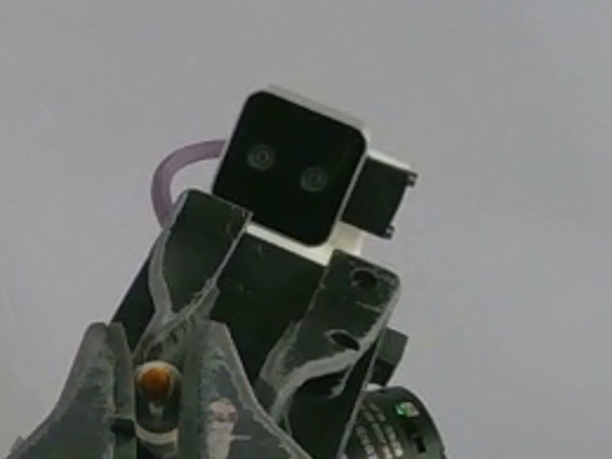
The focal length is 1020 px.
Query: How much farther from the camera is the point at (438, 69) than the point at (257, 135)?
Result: 45 cm.
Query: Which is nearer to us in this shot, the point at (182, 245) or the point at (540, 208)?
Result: The point at (182, 245).
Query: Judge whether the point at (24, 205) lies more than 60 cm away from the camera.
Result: Yes.
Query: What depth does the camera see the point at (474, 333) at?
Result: 78 cm.
